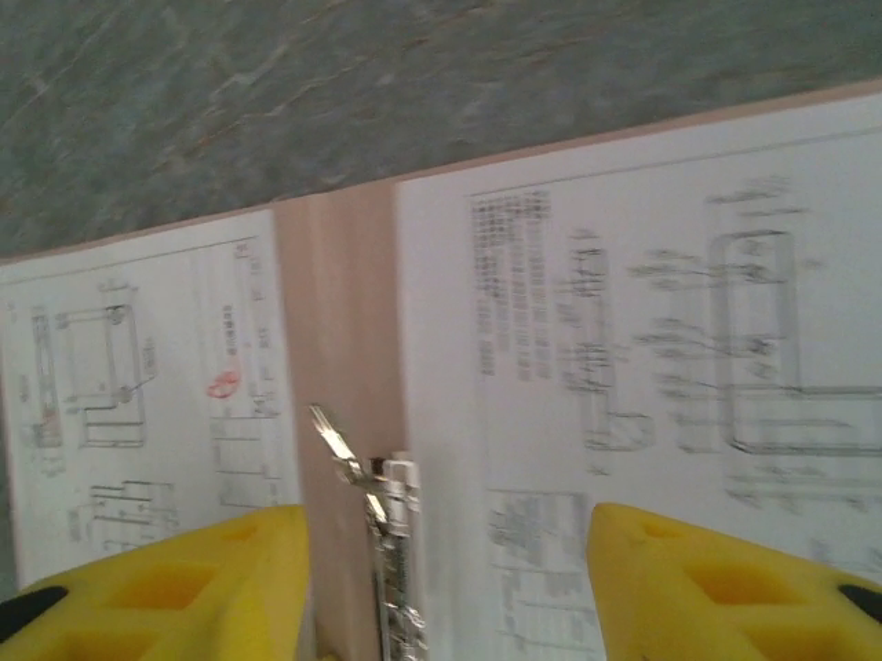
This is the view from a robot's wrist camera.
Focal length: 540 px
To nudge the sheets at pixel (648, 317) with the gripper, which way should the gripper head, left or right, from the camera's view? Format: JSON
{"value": "right"}
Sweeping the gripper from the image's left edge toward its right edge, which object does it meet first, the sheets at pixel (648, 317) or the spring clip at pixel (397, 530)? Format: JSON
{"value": "the spring clip"}
